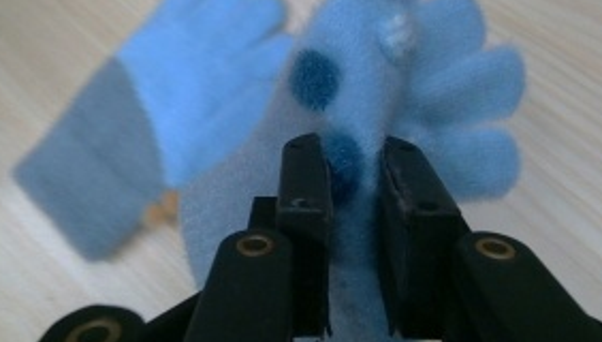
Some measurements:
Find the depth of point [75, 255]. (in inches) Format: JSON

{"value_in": 7.8}

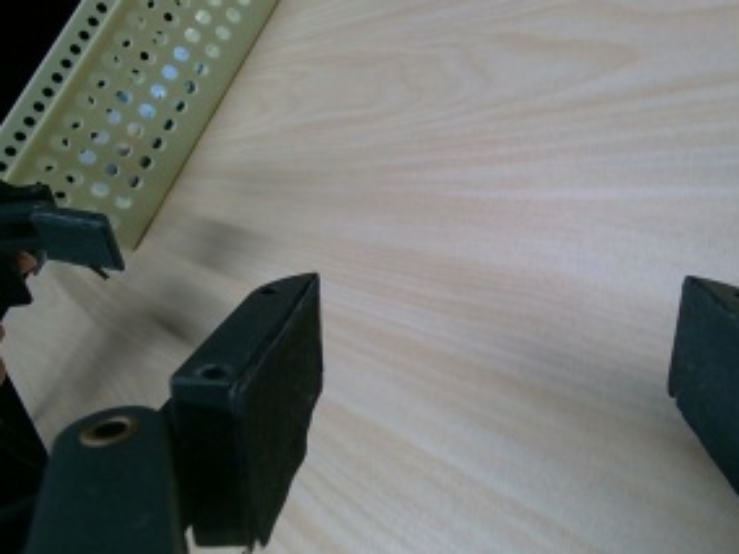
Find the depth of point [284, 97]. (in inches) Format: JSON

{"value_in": 13.3}

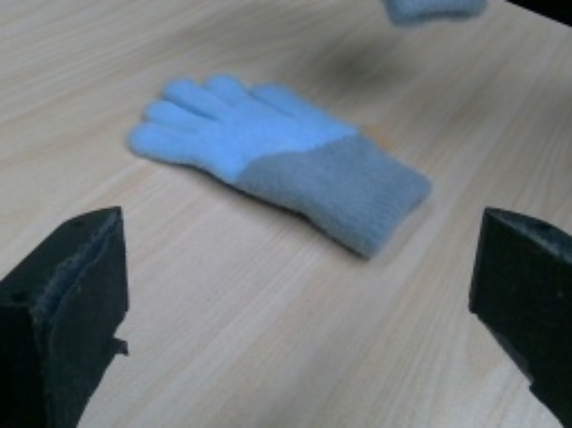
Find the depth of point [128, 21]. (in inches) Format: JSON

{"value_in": 11.5}

